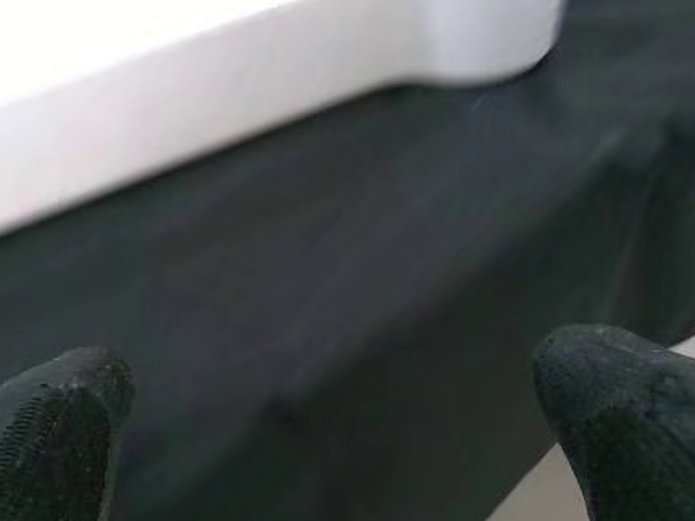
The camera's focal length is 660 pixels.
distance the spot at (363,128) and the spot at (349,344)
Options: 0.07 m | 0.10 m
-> 0.10 m
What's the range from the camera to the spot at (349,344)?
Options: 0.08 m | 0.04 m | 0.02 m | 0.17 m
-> 0.17 m
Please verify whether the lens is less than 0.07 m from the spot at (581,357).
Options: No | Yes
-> No
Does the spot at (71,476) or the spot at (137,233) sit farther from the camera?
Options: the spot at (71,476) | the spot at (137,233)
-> the spot at (137,233)
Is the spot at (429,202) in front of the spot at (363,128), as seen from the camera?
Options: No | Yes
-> Yes
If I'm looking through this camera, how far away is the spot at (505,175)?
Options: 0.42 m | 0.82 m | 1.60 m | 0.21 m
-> 0.21 m
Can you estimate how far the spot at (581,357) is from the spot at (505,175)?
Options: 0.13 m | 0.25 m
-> 0.13 m
